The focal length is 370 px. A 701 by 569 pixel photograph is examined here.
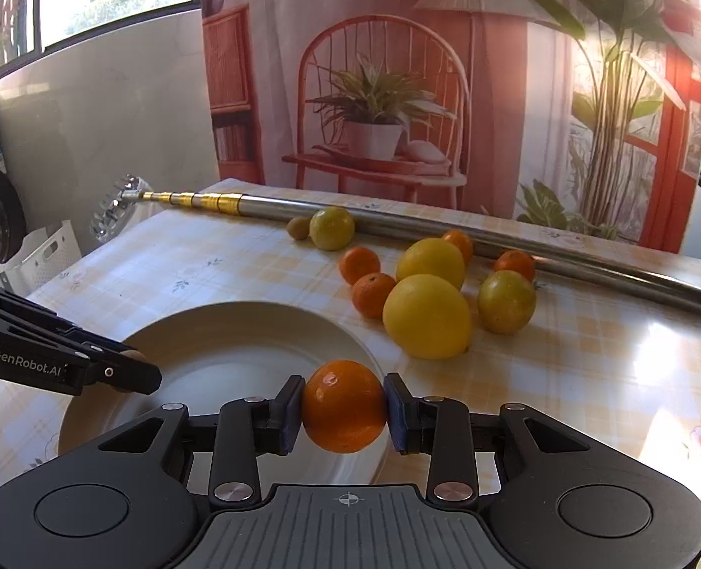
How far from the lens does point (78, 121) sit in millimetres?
1026

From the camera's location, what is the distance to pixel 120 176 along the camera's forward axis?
1.190 m

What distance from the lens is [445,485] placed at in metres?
0.059

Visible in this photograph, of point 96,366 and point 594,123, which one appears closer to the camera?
point 96,366

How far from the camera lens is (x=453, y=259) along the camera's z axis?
0.969 feet

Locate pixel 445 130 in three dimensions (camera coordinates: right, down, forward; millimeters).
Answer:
(202, -327, 730)

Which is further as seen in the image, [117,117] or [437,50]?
[117,117]

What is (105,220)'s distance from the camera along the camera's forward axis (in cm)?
61.3

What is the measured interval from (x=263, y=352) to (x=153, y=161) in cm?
128.6

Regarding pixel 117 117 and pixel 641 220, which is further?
pixel 117 117

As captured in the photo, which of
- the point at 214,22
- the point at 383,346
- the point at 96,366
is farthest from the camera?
the point at 214,22

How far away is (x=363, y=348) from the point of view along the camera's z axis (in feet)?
0.753

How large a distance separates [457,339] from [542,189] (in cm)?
60.1

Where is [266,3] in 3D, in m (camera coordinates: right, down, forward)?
(-0.207, -0.713, 0.733)

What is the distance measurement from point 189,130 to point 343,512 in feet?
4.721

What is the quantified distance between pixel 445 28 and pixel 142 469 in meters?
0.811

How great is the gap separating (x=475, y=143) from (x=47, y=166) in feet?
4.901

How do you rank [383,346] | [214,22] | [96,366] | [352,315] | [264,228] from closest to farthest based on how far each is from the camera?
1. [96,366]
2. [383,346]
3. [352,315]
4. [264,228]
5. [214,22]

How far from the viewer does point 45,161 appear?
104.2 centimetres

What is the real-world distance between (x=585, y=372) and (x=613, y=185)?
0.566 m

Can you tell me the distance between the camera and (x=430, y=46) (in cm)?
64.3

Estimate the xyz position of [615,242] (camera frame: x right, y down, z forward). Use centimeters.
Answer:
(37.3, -6.2, 42.9)

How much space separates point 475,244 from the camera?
36.9 centimetres
